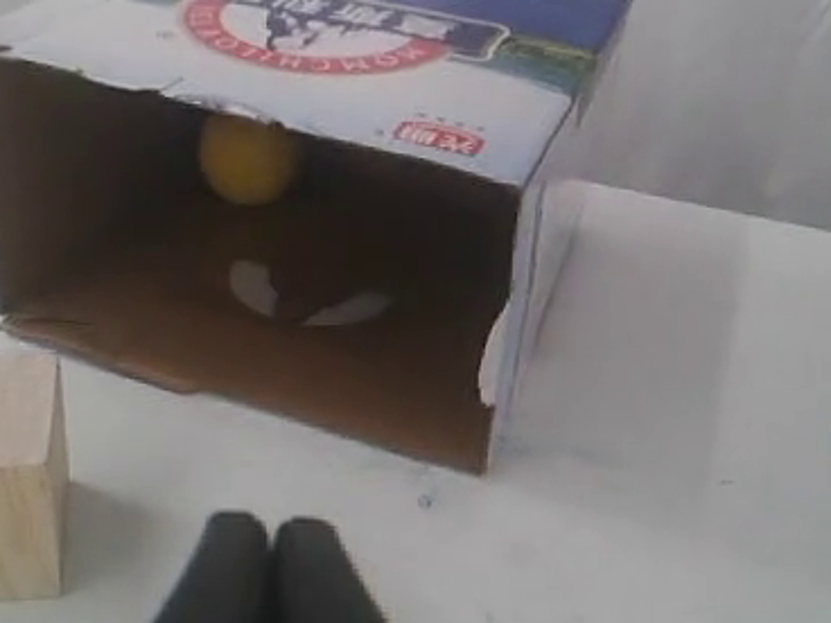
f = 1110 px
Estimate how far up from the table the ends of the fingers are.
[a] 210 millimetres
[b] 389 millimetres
a
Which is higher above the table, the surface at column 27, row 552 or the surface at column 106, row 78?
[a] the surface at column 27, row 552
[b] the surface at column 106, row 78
b
